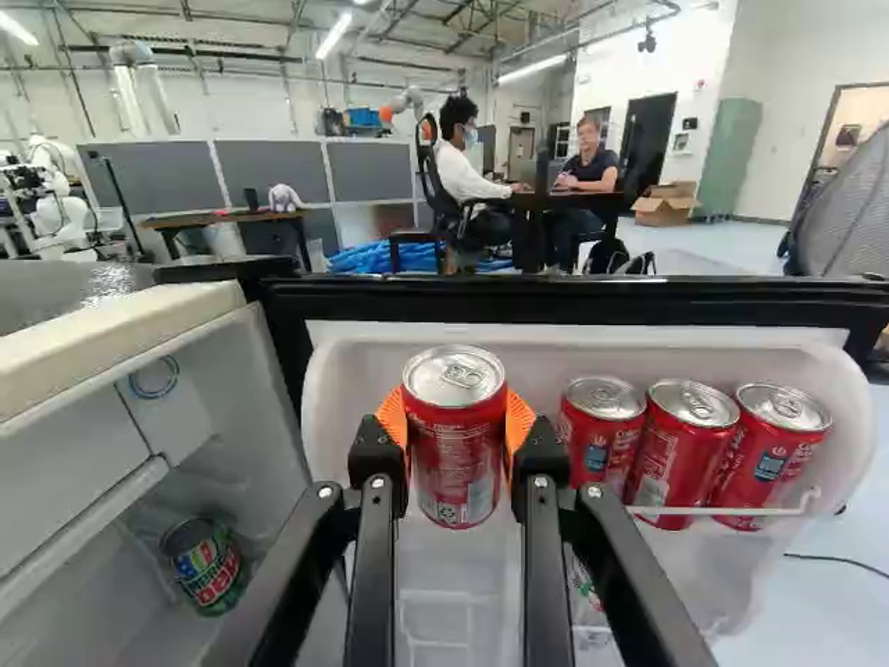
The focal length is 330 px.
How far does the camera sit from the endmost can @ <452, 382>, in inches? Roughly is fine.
7 in.
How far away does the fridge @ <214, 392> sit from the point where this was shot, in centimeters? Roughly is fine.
31 cm.
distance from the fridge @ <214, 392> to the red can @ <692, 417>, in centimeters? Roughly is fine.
39 cm.
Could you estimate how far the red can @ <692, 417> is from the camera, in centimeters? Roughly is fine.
22 cm.
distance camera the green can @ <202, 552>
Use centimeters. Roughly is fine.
35 cm.
